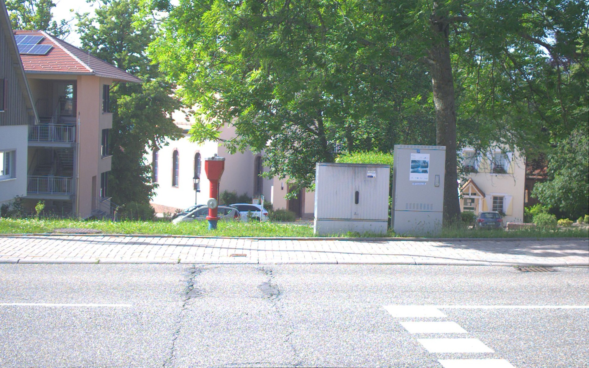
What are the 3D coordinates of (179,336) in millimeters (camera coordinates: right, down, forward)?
(-918, 1265, 8541)

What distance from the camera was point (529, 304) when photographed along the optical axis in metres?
10.5

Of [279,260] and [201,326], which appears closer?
[201,326]

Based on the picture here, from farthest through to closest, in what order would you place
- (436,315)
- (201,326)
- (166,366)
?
(436,315) > (201,326) > (166,366)

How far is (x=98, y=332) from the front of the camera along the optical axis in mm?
8682

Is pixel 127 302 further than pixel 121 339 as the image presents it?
Yes

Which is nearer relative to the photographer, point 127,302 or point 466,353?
point 466,353

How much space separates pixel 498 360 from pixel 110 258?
7084 mm

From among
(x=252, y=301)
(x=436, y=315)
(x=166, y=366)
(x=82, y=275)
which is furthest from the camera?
(x=82, y=275)

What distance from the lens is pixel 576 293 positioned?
11278 millimetres

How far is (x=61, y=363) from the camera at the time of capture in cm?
745

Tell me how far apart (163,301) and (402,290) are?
267 cm

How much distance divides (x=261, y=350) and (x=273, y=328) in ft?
2.87

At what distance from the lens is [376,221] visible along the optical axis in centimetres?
1615

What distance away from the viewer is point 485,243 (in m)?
15.6

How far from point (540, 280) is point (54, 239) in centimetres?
689

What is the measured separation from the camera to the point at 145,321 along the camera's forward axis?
9185 mm

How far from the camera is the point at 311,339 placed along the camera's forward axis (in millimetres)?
8494

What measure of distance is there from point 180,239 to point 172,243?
1.22 feet

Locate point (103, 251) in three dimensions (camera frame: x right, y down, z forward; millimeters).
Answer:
(-2559, 951, 14229)

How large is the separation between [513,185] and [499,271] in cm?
6804

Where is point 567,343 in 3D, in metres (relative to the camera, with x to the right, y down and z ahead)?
(2.24, 1.32, 8.54)

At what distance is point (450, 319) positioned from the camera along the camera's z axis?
9.48 m
